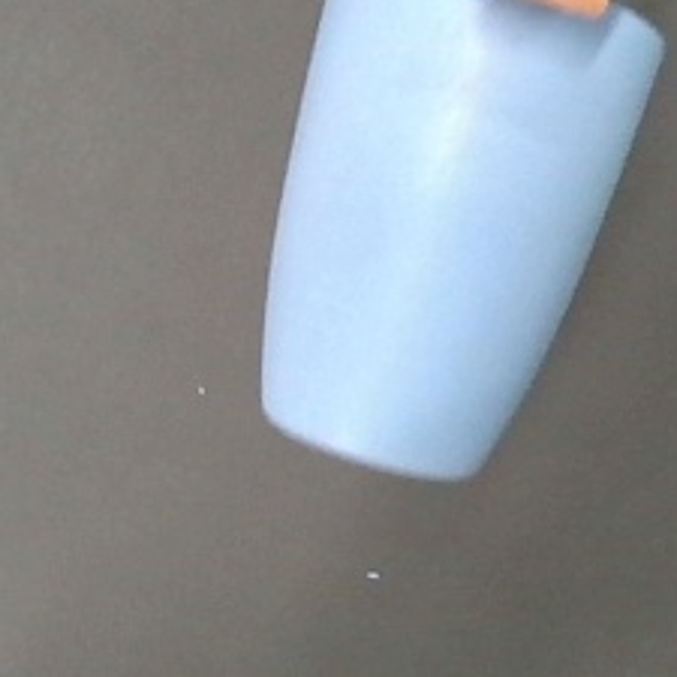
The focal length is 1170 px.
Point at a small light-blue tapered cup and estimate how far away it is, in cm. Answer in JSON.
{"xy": [467, 124], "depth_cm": 23.6}
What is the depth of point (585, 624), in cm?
72.3
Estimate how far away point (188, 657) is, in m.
0.746
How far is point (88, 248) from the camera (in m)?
0.613
